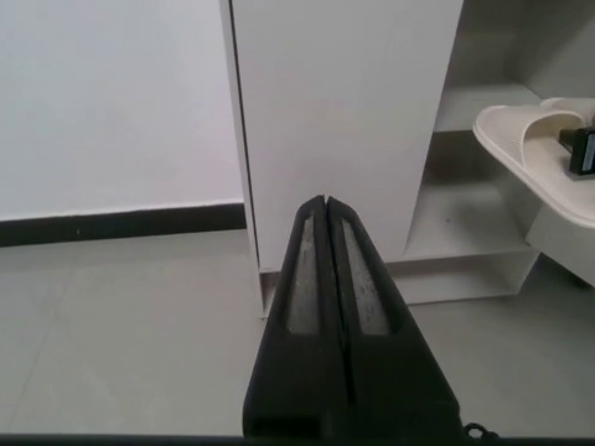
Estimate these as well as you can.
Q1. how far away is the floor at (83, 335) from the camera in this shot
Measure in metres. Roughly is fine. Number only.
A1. 0.53

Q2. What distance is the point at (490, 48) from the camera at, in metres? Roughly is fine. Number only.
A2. 0.52

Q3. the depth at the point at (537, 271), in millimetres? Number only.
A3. 617

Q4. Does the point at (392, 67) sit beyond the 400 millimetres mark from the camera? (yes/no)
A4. No

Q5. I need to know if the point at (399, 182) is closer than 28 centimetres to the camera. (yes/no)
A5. No

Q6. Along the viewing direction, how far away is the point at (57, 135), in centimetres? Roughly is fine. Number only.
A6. 53

